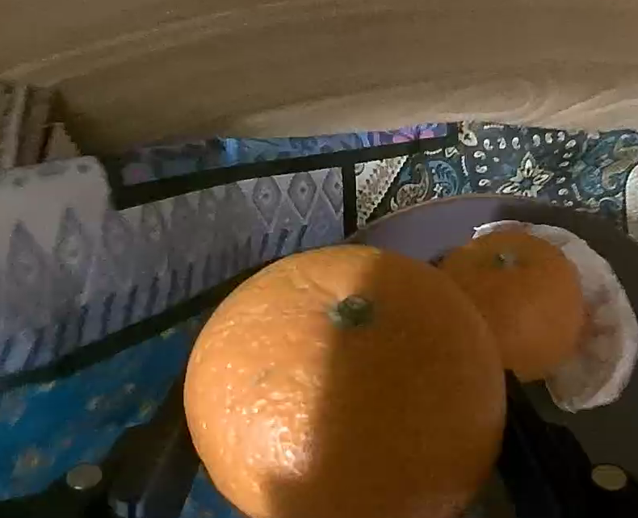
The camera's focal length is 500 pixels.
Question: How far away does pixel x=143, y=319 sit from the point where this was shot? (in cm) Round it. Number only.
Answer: 17

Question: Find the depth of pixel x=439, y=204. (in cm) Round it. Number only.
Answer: 25

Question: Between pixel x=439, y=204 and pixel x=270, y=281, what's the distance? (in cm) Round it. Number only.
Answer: 17

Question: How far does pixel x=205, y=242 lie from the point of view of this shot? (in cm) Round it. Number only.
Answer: 20

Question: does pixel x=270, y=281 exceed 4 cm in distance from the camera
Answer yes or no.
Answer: Yes.

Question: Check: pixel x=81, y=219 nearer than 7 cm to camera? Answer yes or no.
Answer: No.

